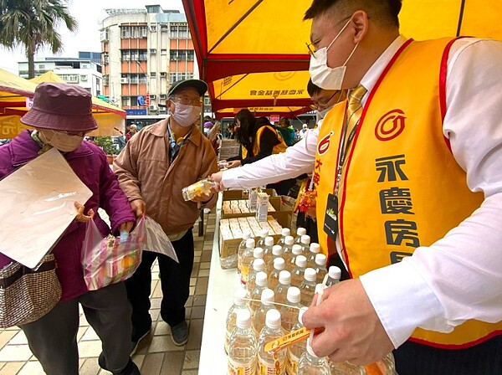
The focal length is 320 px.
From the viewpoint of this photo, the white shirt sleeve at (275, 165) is 122.9 cm away.
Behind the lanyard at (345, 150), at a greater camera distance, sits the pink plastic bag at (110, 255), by 26.8 cm.
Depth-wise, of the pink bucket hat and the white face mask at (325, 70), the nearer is the white face mask.
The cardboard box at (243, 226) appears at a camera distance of 141.5 cm.
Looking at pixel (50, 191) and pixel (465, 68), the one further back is pixel (50, 191).
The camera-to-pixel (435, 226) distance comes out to 65.2 cm.
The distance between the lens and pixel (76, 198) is 104.4 cm.
